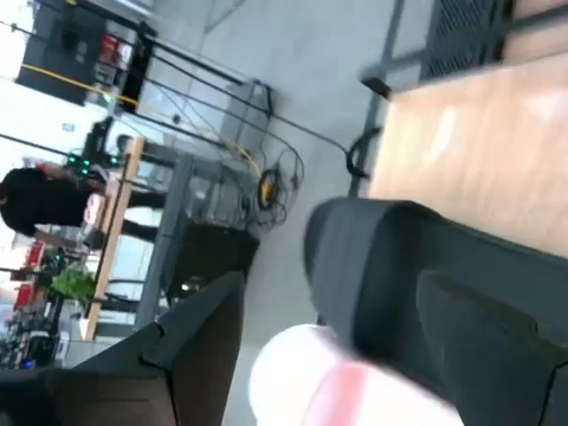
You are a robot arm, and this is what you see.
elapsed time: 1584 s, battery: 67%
[request] Pick the nearer of pixel column 453, row 315 and the spot at column 311, row 380.
[reply] Pixel column 453, row 315, it seems.
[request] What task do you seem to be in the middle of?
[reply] I seem to be handling or moving over a dark, curved object near a wooden surface, though the exact task isn't clear.
[request] How far is pixel column 268, row 98 away from the spot at column 311, row 380?
[reply] About 2.70 m apart.
[request] Estimate how far from the lens pixel column 290, row 90 is.
[reply] Somewhere near 2.58 m.
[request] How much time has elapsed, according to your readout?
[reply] 1584 s
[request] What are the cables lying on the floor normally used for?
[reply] Carrying power or data
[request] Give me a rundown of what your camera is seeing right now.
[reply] The view is tilted, with dark gripper fingers along the bottom edge and a dark, blurry curved object between them, next to a light wooden surface. Below it is something white and pink, also out of focus. In the background there is a grey floor with cables, workbenches, a green plant and someone in dark clothing.
